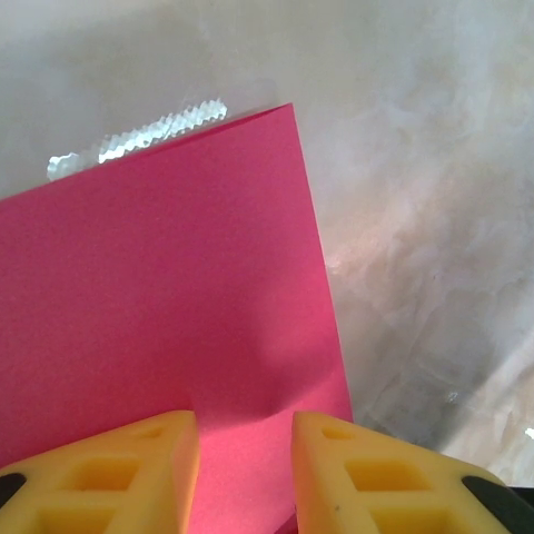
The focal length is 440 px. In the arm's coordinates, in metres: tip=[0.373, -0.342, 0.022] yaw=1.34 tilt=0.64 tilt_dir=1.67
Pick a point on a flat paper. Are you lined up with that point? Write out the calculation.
Flat paper: pixel (114, 313)
Where the gripper would land, going straight down: (231, 420)
Gap right in the image ≈ -0.024 m
Gap up in the image ≈ 0.030 m
Image right, in the arm's axes = (cos(yaw), sin(yaw)) = (cos(1.34), sin(1.34)) = (0.229, 0.973)
Image up, in the arm's axes = (-sin(yaw), cos(yaw)) = (-0.973, 0.229)
Move = gap right × image right + gap up × image up = -0.024 × (0.229, 0.973) + 0.030 × (-0.973, 0.229) = (-0.035, -0.016) m
Target = tip + move = (0.373, -0.342) + (-0.035, -0.016) = (0.338, -0.358) m
Length of the move = √((-0.035)² + (-0.016)²) = 0.038 m
Lined up (within 0.02 m)? 0.038 ≥ 0.02, so no
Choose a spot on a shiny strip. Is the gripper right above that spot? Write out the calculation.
Shiny strip: pixel (136, 138)
Where the gripper would land, going straight down: (231, 420)
Gap right in the image ≈ -0.018 m
Gap up in the image ≈ 0.060 m
Image right, in the arm's axes = (cos(yaw), sin(yaw)) = (cos(1.34), sin(1.34)) = (0.229, 0.973)
Image up, in the arm's axes = (-sin(yaw), cos(yaw)) = (-0.973, 0.229)
Move = gap right × image right + gap up × image up = -0.018 × (0.229, 0.973) + 0.060 × (-0.973, 0.229) = (-0.063, -0.004) m
Target = tip + move = (0.373, -0.342) + (-0.063, -0.004) = (0.310, -0.346) m
Length of the move = √((-0.063)² + (-0.004)²) = 0.063 m
Lined up (within 0.02 m)? 0.063 ≥ 0.02, so no
